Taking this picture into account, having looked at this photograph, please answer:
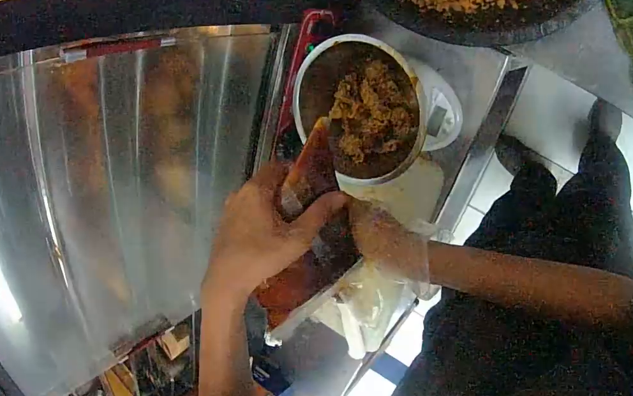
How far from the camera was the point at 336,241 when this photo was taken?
0.37 meters

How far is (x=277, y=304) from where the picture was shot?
36.9cm

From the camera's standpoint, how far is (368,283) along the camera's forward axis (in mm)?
639

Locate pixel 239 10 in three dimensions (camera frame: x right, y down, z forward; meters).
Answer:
(-0.085, -0.199, 0.381)

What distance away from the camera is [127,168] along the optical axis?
0.41m

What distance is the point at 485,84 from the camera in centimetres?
111.3

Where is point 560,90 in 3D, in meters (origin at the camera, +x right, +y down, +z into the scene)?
(0.831, -0.369, 1.126)

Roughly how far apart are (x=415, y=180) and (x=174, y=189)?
32.4 cm

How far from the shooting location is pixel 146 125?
1.341ft

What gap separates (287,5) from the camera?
404 mm

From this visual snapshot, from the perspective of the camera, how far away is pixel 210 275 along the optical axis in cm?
33.8

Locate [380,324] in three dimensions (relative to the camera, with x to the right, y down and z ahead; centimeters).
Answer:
(10.6, 21.5, 64.1)

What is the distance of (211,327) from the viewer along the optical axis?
12.99 inches
